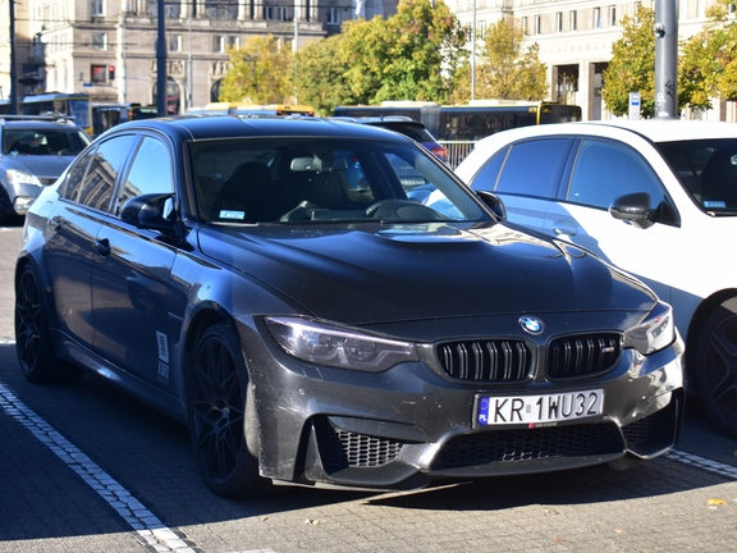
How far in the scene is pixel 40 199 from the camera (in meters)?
8.20

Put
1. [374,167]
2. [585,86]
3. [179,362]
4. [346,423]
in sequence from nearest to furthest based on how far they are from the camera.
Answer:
[346,423]
[179,362]
[374,167]
[585,86]

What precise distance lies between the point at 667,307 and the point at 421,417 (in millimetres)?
1353

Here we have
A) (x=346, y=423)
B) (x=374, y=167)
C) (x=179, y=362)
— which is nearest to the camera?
(x=346, y=423)

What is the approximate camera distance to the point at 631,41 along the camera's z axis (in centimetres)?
5614

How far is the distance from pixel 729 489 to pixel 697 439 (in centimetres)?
102

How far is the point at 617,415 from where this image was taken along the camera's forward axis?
498cm

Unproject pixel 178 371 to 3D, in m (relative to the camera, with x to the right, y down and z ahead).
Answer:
(-0.83, 0.41, 5.58)

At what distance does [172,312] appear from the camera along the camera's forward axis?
5.62 meters

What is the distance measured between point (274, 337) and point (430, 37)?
6817 centimetres

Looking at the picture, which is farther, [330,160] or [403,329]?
[330,160]

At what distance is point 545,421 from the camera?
4799 millimetres

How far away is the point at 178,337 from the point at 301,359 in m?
1.00

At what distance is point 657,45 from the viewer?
1536 cm

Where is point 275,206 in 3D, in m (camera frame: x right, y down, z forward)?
(-0.44, -0.33, 6.08)

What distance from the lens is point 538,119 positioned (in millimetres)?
51344

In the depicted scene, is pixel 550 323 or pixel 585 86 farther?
pixel 585 86

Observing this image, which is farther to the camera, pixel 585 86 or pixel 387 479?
pixel 585 86

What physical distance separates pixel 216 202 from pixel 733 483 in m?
2.65

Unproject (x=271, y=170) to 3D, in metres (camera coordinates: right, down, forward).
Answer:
(-0.47, -0.51, 6.21)

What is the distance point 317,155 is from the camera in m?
6.36

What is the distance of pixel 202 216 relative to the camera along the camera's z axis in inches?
233

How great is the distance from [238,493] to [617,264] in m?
3.13
